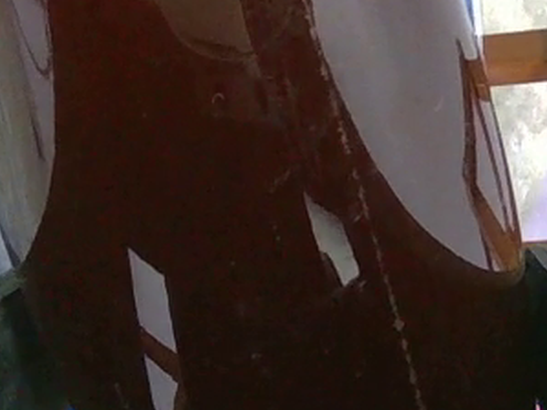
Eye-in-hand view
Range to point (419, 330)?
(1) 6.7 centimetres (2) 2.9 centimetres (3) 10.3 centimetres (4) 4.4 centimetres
(3)
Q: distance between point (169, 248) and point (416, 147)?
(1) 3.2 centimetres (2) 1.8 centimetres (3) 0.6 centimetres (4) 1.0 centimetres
(1)
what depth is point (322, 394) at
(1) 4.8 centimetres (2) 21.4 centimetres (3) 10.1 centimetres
(3)
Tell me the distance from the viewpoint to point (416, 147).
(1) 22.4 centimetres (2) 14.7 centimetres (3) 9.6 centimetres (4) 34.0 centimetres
(3)
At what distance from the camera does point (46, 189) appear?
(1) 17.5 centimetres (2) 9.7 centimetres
(2)
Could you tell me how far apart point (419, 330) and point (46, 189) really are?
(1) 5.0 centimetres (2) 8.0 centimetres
(1)
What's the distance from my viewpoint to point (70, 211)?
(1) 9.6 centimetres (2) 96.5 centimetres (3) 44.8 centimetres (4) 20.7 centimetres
(1)
